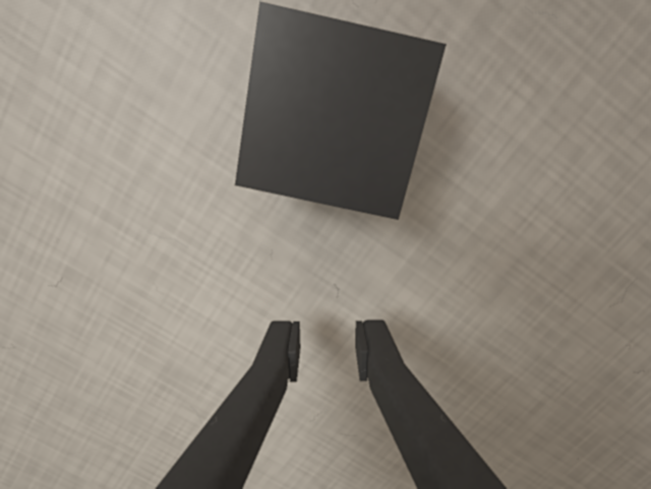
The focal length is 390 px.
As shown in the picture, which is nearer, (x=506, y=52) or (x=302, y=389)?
(x=506, y=52)

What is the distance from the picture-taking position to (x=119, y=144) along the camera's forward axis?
14.3cm

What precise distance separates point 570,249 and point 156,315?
0.169 metres

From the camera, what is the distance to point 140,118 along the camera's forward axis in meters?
0.140

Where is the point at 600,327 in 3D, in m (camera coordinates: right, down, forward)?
(0.114, 0.034, 0.159)

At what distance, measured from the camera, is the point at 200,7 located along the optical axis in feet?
0.422

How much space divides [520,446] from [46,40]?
0.252 meters

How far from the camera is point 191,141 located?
14.2 cm

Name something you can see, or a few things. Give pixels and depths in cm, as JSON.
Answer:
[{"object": "block", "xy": [335, 110], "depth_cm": 9.5}]

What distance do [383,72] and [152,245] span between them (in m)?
0.111

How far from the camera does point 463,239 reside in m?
0.150

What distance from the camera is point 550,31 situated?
12.8cm

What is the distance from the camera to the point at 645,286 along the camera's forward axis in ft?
0.504

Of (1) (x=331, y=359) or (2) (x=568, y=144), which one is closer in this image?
(2) (x=568, y=144)

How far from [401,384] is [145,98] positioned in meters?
0.127

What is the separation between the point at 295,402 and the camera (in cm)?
17.5

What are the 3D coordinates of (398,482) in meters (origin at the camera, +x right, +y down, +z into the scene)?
(0.035, 0.115, 0.187)
